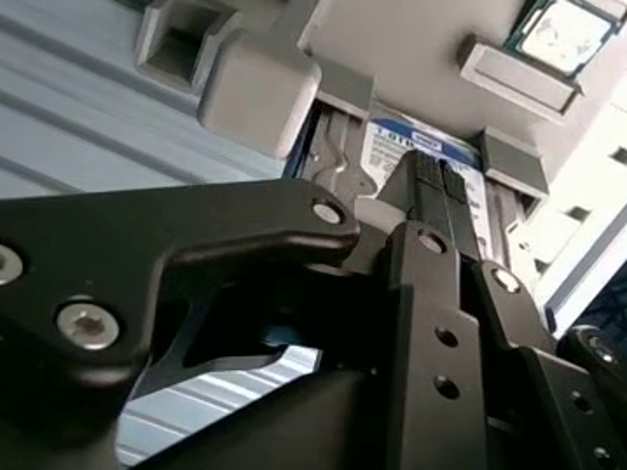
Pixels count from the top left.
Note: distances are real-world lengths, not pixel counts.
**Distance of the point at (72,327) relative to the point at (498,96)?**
About 291 mm

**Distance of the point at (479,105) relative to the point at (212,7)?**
About 133 mm

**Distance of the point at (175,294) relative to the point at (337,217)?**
About 35 mm

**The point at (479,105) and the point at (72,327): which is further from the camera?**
The point at (479,105)

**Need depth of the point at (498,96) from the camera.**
About 329 mm

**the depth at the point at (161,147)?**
About 379 mm

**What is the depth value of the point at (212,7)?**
About 319 mm

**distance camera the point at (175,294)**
About 93 mm

